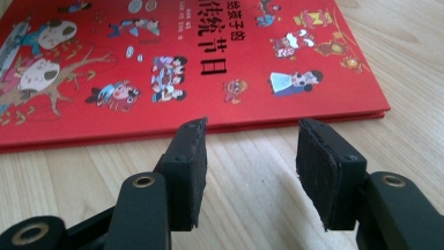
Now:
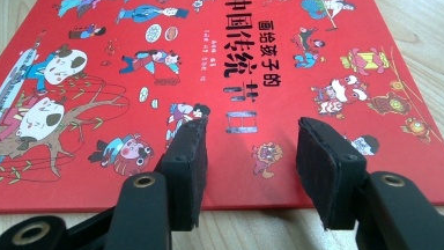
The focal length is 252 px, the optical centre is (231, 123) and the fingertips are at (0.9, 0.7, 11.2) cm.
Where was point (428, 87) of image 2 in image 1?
[364, 39]
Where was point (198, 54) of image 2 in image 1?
[175, 20]
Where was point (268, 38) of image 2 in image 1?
[234, 6]
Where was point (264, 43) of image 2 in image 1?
[231, 9]
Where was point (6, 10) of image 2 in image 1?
out of view
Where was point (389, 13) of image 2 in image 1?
out of view
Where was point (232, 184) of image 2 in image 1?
[207, 110]
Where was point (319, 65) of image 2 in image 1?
[276, 23]
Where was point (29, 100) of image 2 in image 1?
[26, 61]
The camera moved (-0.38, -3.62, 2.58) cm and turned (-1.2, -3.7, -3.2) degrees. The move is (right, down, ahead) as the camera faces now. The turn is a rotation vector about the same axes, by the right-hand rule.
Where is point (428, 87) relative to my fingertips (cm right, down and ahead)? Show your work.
Same point in image 1: (364, 39)
Lens distortion: small
Without the rotation = (364, 39) rotated by (1.2, 3.7, 3.2) degrees = (392, 38)
Parallax in y = 38 - 87 = -49 px
Pixels from centre = 38 - 123 = -85 px
Depth = (focal length * move down - pixels from centre * move ahead) / parallax = (252 * (-3.62) - (-85) * 2.58) / (-49) = (-912.24 - (-219.3)) / (-49) = -692.94 / (-49) = 14.1 cm
Right of the camera = (x - centre x) * depth / focal length = (428 - 231) * 14.1 / 252 = 11.0 cm
Down from the camera = (y - centre y) * depth / focal length = (87 - 123) * 14.1 / 252 = -2.0 cm
Offset = (right, down, depth) - fingertips = (11.0, -2.0, 14.1) - (0.9, 0.7, 11.2) = (10.1, -2.7, 2.9) cm
If I closed now, would that point be between the fingertips? no
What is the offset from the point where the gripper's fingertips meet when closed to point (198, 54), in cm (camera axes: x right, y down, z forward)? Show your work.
Same point in image 1: (175, 20)
Lens distortion: small
Without the rotation = (175, 20) rotated by (1.2, 3.7, 3.2) degrees = (197, 12)
Parallax in y = 12 - 54 = -42 px
Pixels from centre = 12 - 123 = -111 px
Depth = (focal length * move down - pixels from centre * move ahead) / parallax = (252 * (-3.62) - (-111) * 2.58) / (-42) = (-912.24 - (-286.38)) / (-42) = -625.86 / (-42) = 14.9 cm
Right of the camera = (x - centre x) * depth / focal length = (198 - 231) * 14.9 / 252 = -2.0 cm
Down from the camera = (y - centre y) * depth / focal length = (54 - 123) * 14.9 / 252 = -4.1 cm
Offset = (right, down, depth) - fingertips = (-2.0, -4.1, 14.9) - (0.9, 0.7, 11.2) = (-2.9, -4.8, 3.7) cm
If I closed now, would that point be between the fingertips? no
